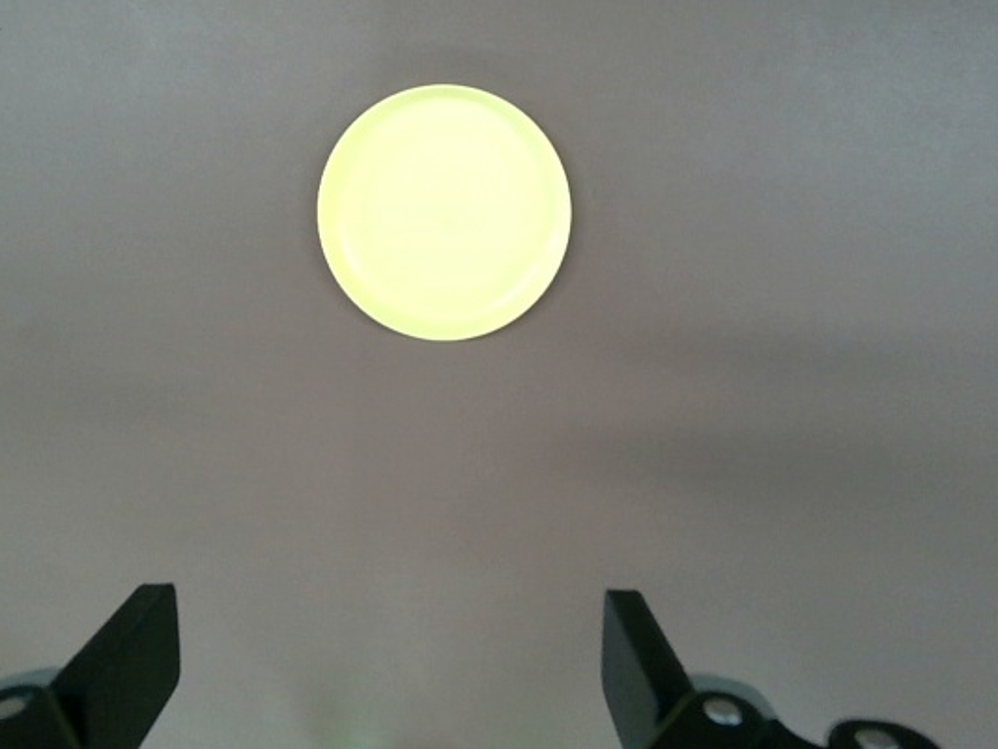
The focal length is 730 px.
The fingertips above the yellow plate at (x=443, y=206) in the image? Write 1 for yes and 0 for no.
0

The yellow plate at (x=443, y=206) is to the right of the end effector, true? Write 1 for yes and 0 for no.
1

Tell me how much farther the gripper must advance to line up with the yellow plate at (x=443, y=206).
0.395 m

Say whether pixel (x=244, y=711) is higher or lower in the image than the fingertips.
lower

